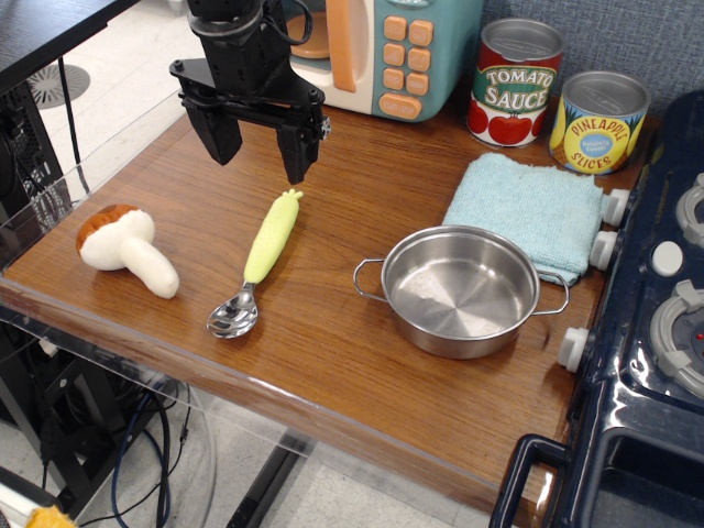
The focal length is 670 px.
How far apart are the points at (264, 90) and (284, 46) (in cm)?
3.2
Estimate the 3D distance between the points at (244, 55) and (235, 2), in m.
0.030
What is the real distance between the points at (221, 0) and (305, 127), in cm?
8.4
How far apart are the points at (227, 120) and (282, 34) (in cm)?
7.3
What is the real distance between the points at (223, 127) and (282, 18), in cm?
8.4
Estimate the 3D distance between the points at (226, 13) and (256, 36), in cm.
2.5
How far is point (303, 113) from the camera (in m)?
0.385
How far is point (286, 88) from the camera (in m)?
0.383
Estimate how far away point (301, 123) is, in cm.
38.5
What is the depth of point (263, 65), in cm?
37.8
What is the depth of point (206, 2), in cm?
33.9
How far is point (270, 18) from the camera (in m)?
0.370
